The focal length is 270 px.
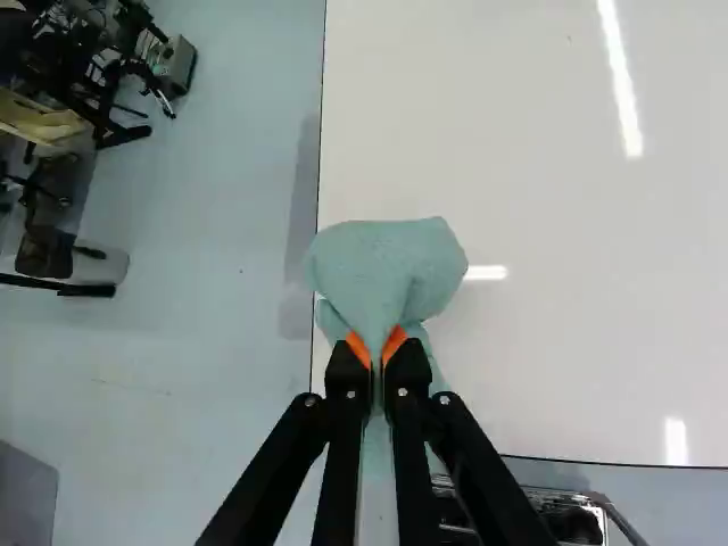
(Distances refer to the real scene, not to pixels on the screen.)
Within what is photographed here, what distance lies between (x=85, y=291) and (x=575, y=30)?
2.436 m

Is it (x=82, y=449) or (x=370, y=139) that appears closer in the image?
(x=370, y=139)

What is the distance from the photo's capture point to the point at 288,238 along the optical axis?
52.63 inches

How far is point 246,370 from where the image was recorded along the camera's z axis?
4.150 ft

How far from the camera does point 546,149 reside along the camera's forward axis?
316mm

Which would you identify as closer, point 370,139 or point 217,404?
point 370,139

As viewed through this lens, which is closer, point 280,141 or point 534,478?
point 534,478

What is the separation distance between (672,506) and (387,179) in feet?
4.107

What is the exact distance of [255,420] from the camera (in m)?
1.204

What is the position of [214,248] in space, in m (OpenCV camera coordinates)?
(-0.866, -0.188, 1.469)

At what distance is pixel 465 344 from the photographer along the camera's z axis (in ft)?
0.993

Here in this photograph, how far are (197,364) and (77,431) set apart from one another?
3.220 feet

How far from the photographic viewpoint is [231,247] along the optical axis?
1.433 m

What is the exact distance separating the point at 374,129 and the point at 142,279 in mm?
1825

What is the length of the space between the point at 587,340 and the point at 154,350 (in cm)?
185.9

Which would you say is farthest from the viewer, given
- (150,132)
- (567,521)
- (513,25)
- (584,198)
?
(150,132)

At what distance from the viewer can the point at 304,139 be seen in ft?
4.661

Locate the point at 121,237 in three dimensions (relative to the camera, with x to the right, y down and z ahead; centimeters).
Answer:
(-162.8, -29.6, 172.4)

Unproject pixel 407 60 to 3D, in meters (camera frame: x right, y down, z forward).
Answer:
(0.049, -0.327, 0.396)

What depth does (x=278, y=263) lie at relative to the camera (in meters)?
1.328

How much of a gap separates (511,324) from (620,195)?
18.0 cm

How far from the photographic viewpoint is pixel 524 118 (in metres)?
0.330

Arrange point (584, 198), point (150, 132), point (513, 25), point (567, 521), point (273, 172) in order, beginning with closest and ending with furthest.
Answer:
point (584, 198) < point (513, 25) < point (567, 521) < point (273, 172) < point (150, 132)
